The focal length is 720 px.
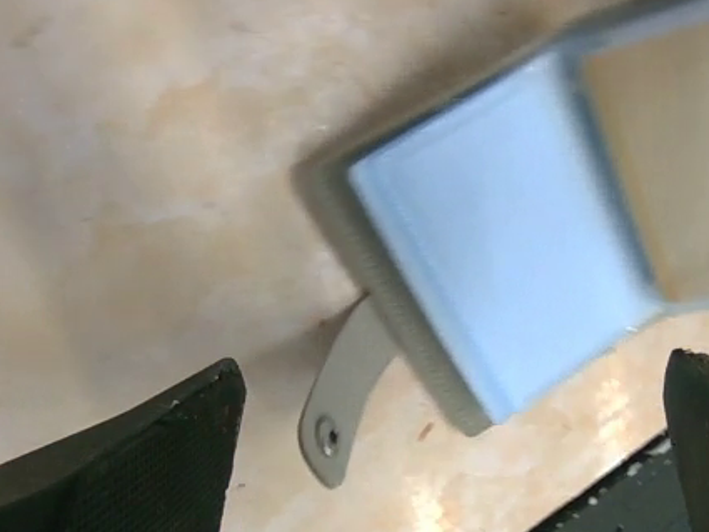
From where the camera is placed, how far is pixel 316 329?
0.206 metres

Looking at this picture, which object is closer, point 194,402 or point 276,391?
point 194,402

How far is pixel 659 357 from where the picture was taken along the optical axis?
10.91 inches

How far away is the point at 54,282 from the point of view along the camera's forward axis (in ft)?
0.573

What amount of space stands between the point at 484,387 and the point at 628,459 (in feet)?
0.376

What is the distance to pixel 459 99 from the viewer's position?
184 mm

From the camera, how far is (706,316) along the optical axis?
286mm

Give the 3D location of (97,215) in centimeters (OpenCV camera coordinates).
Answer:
(-5.8, -1.1, 17.6)

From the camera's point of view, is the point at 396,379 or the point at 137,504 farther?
the point at 396,379

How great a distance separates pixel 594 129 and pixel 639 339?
0.110 meters

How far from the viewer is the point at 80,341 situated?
180 millimetres

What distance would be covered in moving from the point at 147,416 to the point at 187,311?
8.2 cm

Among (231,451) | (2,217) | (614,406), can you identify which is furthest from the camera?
(614,406)

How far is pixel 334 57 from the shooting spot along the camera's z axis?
19.4 centimetres

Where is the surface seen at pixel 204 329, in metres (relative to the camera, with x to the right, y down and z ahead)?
(-0.037, 0.016, 0.192)

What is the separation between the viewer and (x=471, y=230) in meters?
0.190

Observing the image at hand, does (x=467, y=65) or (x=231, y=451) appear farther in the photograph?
(x=467, y=65)

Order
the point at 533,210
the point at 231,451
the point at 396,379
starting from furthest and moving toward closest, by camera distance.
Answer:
the point at 396,379
the point at 533,210
the point at 231,451

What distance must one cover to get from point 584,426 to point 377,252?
12.4 centimetres

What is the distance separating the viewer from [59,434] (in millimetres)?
181

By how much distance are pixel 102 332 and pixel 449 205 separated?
90 millimetres

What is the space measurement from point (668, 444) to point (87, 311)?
0.232 metres

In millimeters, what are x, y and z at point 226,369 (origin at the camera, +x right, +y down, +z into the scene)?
(-23, 19, 138)
